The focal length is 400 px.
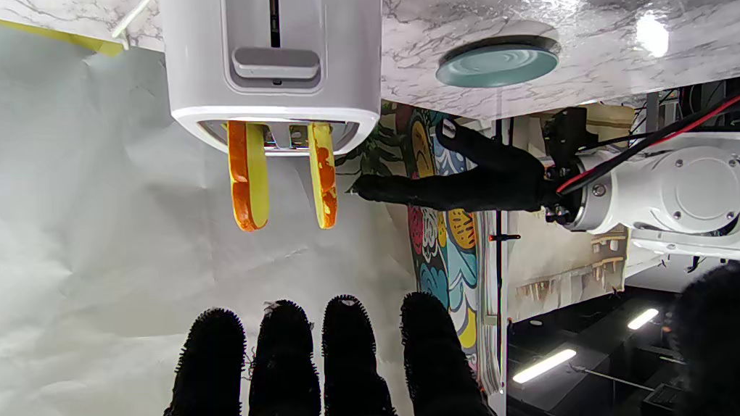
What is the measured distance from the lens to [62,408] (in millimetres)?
682

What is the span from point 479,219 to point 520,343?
397.0 centimetres

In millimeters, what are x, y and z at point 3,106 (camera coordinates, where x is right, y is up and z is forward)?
(-594, 164, 647)

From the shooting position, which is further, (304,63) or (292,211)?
(292,211)

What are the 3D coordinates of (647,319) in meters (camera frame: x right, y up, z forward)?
(3.701, -1.496, 5.159)

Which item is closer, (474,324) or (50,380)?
(50,380)

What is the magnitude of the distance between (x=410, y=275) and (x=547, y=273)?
198.4cm

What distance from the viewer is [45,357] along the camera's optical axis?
691 millimetres

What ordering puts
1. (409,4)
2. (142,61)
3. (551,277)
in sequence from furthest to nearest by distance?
(551,277)
(142,61)
(409,4)

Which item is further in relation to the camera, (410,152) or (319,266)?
(410,152)

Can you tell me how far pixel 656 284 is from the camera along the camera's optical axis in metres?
5.828

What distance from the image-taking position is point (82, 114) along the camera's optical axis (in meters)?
0.758

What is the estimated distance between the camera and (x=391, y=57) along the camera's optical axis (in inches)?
24.62

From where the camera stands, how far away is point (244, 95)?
0.225 metres

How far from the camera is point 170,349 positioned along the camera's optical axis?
0.786 metres

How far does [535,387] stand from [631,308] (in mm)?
2257

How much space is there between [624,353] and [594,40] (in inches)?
221.21

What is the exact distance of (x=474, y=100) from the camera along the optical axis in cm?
89.6

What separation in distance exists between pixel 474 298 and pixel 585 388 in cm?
383.2

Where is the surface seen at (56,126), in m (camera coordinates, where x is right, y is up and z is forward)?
(-0.561, 0.146, 0.716)

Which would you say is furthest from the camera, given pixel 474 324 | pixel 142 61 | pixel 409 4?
pixel 474 324

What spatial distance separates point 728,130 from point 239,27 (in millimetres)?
408

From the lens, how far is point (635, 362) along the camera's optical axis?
487.7 centimetres
